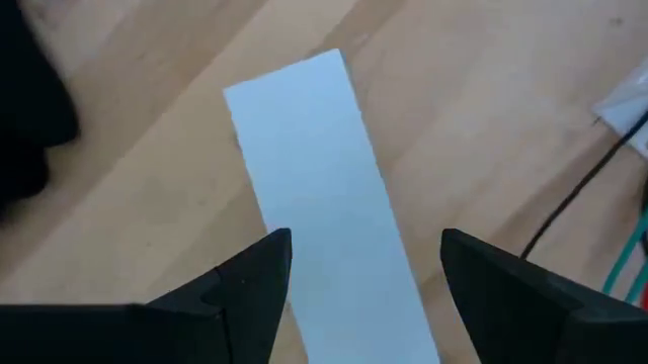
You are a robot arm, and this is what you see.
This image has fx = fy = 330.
less depth (the point at [41, 115] vs the point at [512, 278])	point at [512, 278]
distance camera to the point at [317, 305] (metres)	0.136
the point at [358, 173] depth (metres)	0.133
the point at [430, 296] depth value (metres)	0.133
